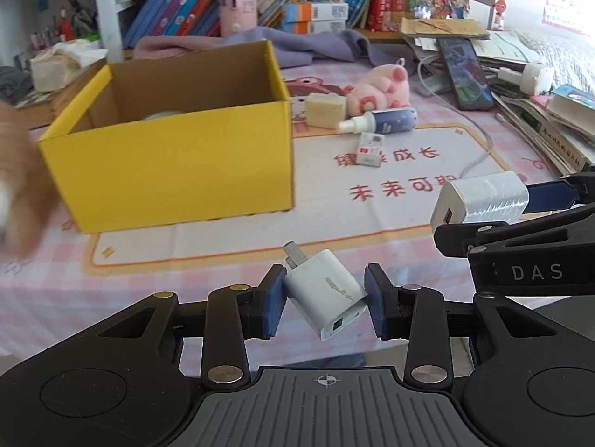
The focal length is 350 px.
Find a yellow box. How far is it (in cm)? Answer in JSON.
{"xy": [174, 169], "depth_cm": 28.4}
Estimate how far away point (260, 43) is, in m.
0.430
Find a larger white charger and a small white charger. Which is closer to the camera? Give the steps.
Larger white charger: at (484, 198), depth ≈ 17.7 cm
Small white charger: at (325, 298), depth ≈ 12.8 cm
Depths: 12.8 < 17.7
Closer to the camera: small white charger
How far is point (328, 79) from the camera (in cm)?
63.4
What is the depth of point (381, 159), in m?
0.425
